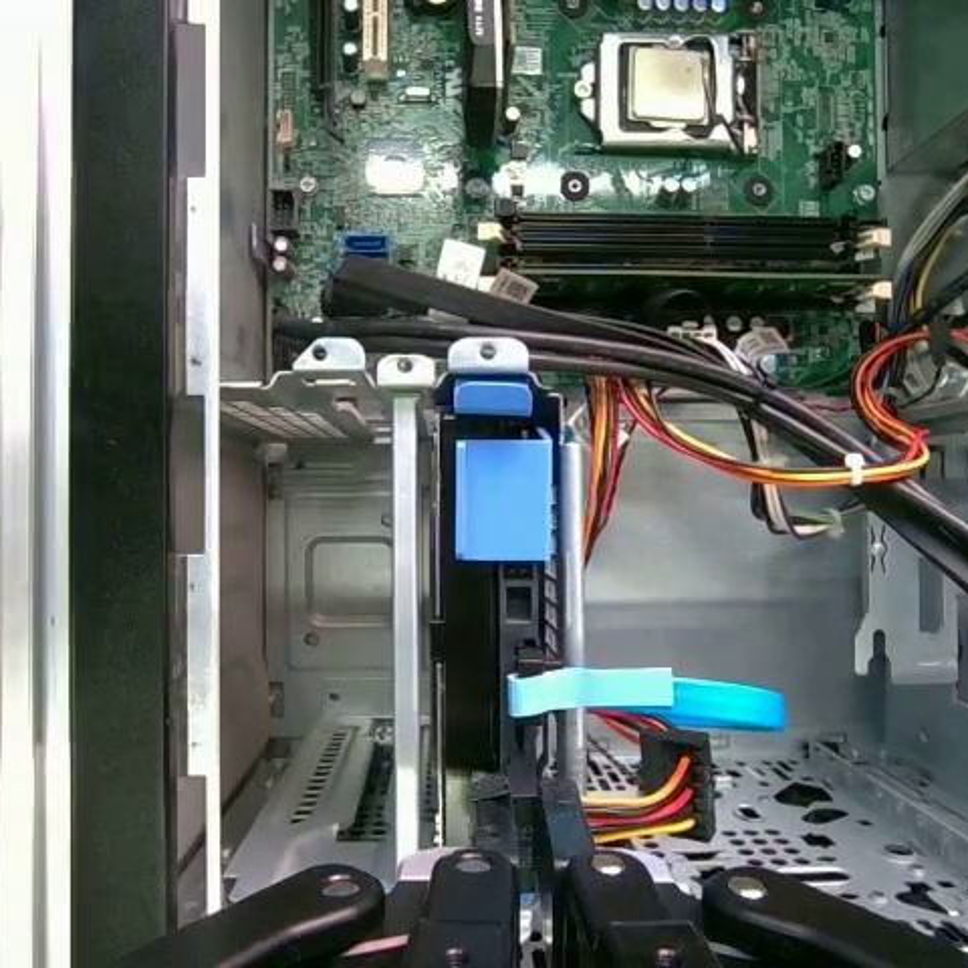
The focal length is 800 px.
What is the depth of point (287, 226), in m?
0.305
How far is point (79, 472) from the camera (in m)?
0.152
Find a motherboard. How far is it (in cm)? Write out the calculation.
Pixel: (660, 160)
Opposite edges: (269, 192), (878, 192)
Size in the image = 878 - 269 = 609 px
Physical size ~ 24.3 cm
Distance = focal length * physical size / size in the image = 800 * 24.3 / 609 = 31.9 cm
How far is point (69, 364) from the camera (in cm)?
15.2
